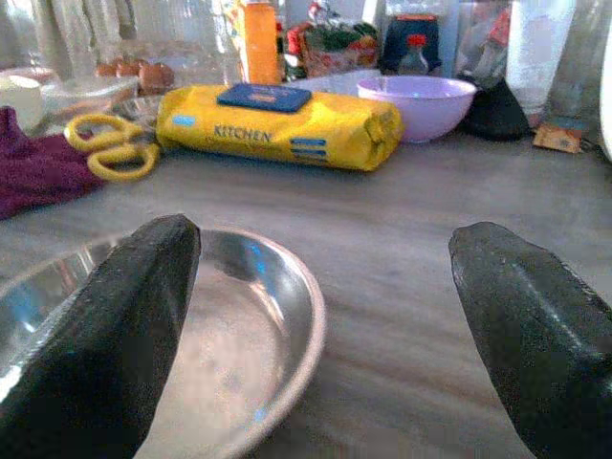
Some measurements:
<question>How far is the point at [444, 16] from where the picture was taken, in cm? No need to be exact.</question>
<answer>~53 centimetres.</answer>
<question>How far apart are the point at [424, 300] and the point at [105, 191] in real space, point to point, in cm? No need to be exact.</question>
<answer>~28 centimetres.</answer>
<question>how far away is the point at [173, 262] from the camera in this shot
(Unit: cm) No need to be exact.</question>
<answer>~8 centimetres.</answer>
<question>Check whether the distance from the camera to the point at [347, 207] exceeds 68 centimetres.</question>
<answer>No.</answer>
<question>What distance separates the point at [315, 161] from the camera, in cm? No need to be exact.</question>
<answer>~35 centimetres.</answer>
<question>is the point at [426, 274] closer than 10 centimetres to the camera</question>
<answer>No.</answer>
